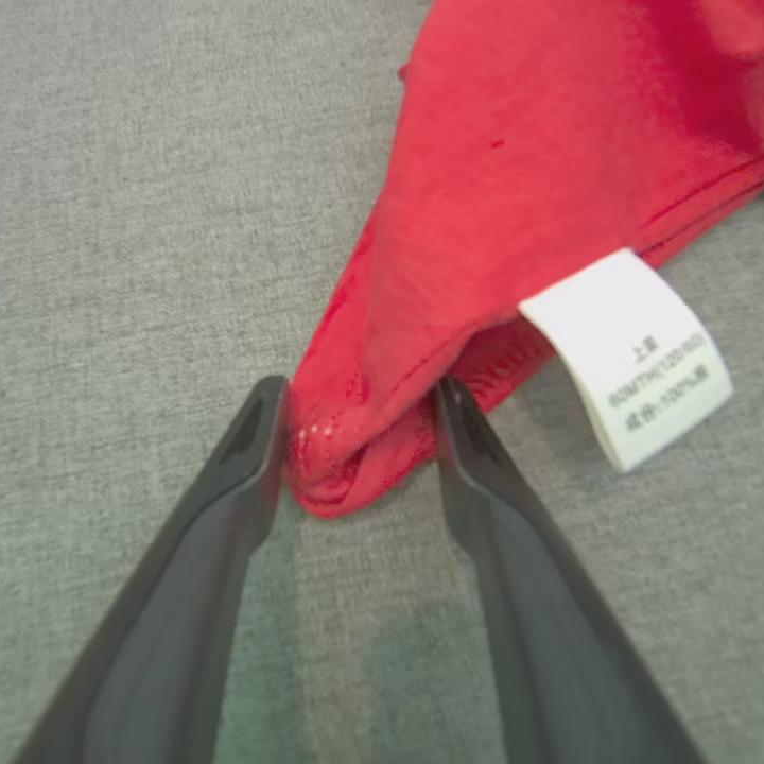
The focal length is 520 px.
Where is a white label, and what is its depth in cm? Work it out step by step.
Location: (628, 357)
Opposite edges: (583, 269), (682, 435)
Size in the image = sqrt((682 - 583)^2 + (435 - 269)^2) = 193 px
Real size ≈ 3.2 cm
Distance = focal length * real size / size in the image = 520 * 3.2 / 193 = 8.6 cm
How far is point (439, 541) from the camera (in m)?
0.096
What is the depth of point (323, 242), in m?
0.123
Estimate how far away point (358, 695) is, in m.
0.088
